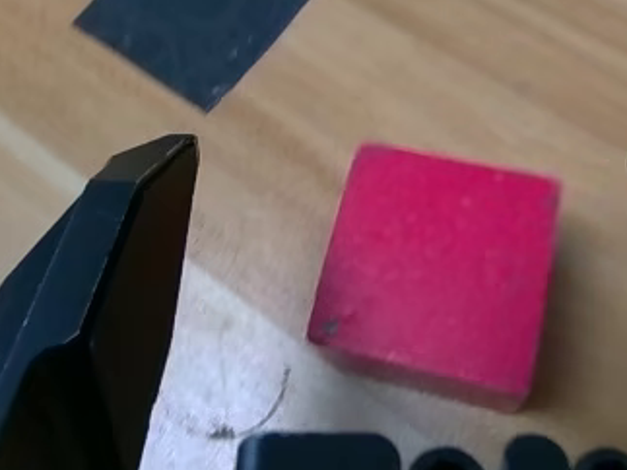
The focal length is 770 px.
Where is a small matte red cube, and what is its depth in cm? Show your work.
Location: (435, 270)
Endpoints: (326, 253), (545, 297)
Span in pixels = √((545 − 326)² + (297 − 253)²) = 223 px
Physical span ≈ 4.0 cm
Distance from the camera = focal length × physical span / span in pixels = 770 × 4.0 / 223 = 13.8 cm
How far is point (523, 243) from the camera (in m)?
0.138
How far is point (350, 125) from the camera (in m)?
0.197
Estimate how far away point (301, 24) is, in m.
0.213
